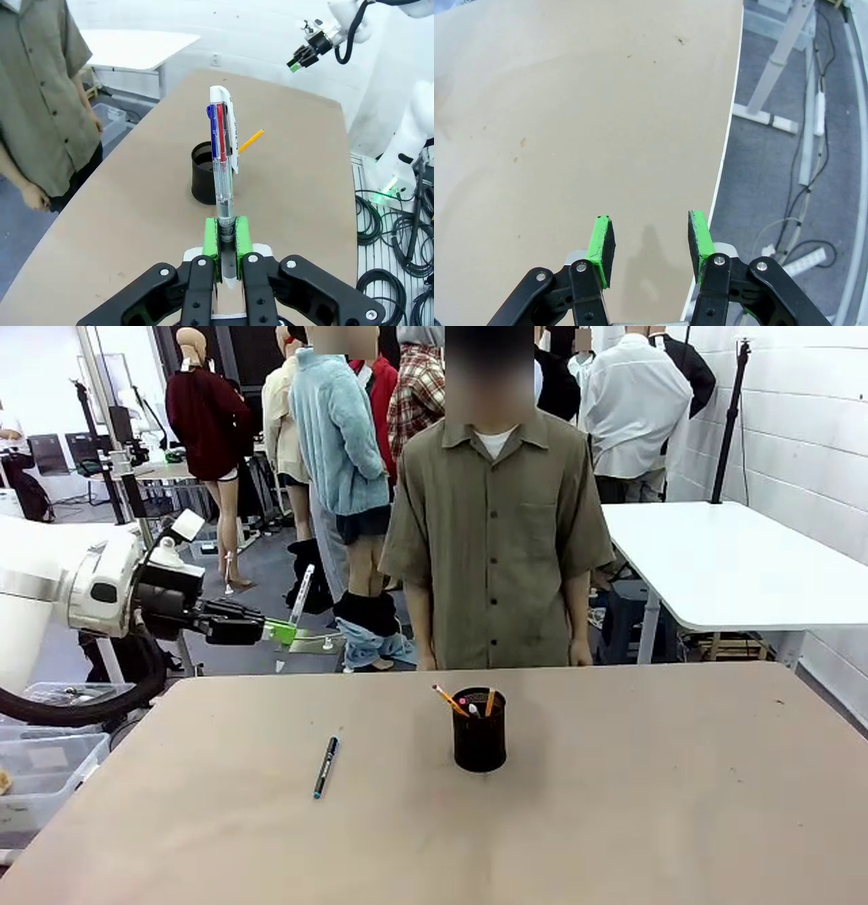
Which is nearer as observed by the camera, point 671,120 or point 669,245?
point 669,245

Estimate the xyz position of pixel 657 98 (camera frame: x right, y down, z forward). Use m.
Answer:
(0.006, -0.071, 0.276)

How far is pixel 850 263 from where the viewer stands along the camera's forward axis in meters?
0.913

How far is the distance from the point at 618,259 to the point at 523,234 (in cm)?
11.0

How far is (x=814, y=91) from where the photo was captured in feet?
3.947

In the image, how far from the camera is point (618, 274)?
0.747 ft

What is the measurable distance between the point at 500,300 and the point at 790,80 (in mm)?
1507

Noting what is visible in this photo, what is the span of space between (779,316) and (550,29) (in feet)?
1.373

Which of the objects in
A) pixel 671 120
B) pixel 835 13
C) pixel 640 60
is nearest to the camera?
pixel 671 120

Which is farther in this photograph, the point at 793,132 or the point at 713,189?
the point at 793,132

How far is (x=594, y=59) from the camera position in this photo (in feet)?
0.995

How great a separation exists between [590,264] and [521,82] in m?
0.298

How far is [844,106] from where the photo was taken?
115.7 centimetres

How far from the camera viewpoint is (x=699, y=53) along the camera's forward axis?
0.289 meters

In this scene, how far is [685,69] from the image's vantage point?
0.284 metres

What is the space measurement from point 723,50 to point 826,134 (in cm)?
117.3

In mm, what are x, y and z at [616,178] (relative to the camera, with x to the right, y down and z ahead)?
(-35, 16, 255)

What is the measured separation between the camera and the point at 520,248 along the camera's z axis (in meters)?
0.245

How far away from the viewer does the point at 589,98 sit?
286 mm

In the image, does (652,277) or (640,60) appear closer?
(652,277)

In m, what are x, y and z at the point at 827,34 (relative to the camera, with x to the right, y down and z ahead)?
(1.212, -0.888, 1.320)

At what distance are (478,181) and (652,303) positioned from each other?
25.1 cm

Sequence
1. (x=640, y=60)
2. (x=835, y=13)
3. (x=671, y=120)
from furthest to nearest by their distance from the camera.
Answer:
(x=835, y=13) > (x=640, y=60) > (x=671, y=120)
